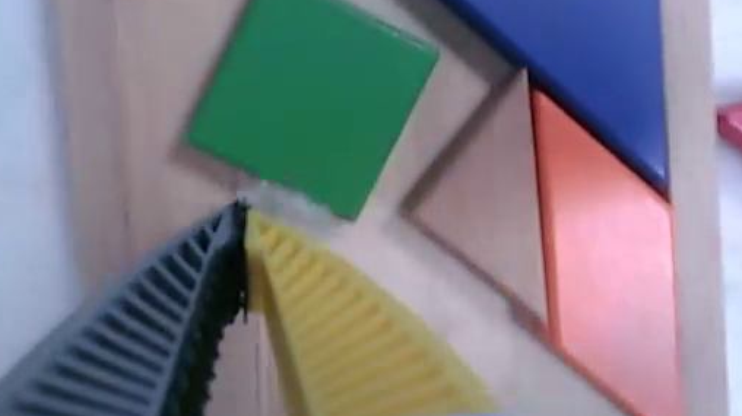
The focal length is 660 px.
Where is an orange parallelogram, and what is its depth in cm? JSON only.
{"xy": [605, 270], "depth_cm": 12.5}
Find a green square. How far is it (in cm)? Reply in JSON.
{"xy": [313, 102], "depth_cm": 12.2}
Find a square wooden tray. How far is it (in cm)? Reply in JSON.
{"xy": [81, 82], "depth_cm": 12.4}
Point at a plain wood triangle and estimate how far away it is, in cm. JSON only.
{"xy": [491, 205], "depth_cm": 12.5}
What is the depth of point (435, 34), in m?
0.129
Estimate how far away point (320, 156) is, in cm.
12.3
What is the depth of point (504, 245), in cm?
12.6
